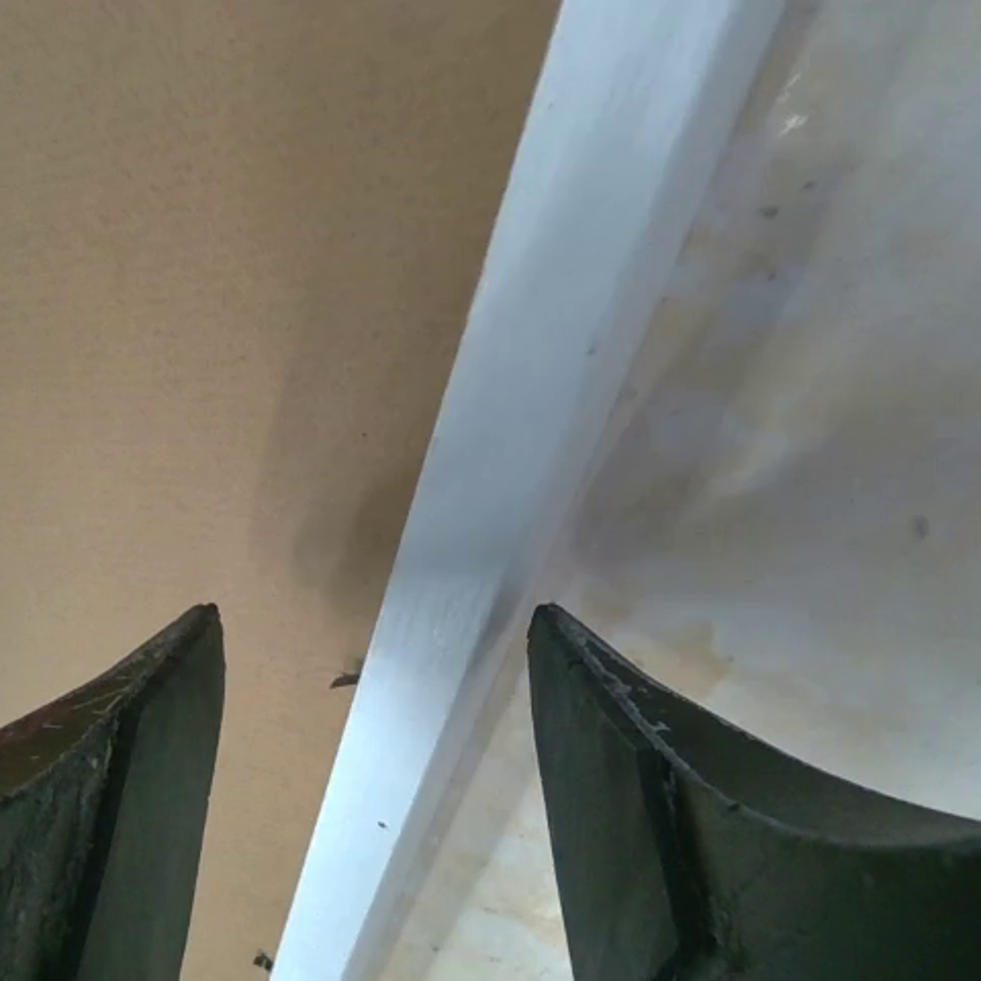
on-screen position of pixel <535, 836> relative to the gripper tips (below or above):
Below.
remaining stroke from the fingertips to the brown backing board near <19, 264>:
0.086m.
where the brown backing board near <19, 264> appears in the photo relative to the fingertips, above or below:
Above.
